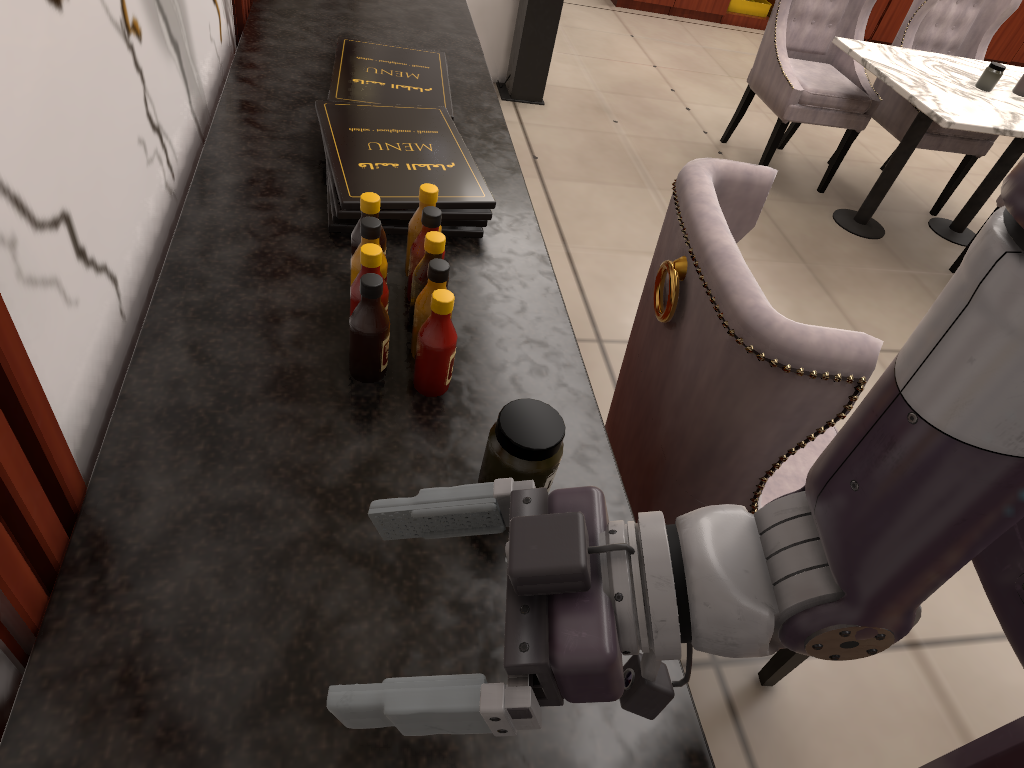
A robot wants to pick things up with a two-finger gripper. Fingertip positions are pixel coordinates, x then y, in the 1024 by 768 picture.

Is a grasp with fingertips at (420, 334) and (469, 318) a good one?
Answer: Yes

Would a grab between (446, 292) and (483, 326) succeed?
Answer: No

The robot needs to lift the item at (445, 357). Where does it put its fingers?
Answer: [[418, 319], [460, 325]]

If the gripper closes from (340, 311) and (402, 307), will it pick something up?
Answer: Yes

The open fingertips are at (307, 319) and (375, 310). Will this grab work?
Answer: No

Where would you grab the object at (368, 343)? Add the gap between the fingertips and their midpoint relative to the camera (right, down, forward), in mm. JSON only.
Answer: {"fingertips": [[343, 292], [391, 320]], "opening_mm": 63, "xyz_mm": [-147, -79, 680]}

